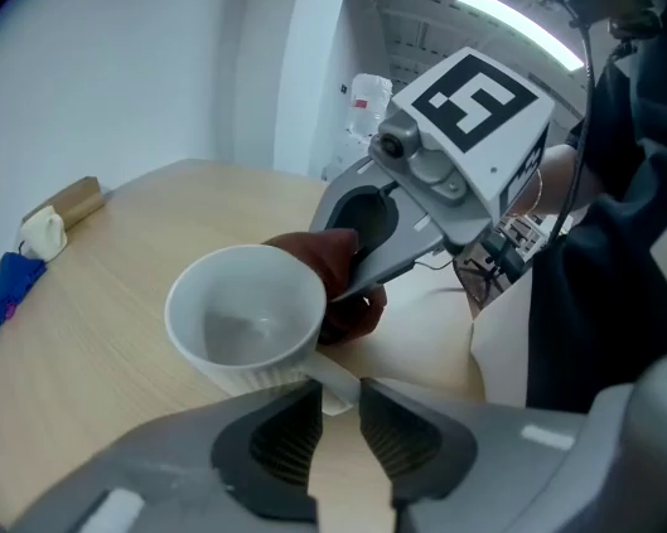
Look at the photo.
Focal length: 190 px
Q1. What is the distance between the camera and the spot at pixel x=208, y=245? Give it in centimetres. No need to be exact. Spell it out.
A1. twenty-seven centimetres

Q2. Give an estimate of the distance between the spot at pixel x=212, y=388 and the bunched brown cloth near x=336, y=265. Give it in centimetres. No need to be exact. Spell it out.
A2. sixteen centimetres

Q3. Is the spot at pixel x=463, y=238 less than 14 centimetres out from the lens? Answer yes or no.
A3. yes

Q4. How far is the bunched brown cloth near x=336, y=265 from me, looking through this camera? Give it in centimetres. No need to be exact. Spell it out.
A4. twelve centimetres

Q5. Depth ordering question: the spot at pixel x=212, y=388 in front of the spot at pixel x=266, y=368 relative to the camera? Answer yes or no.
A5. no

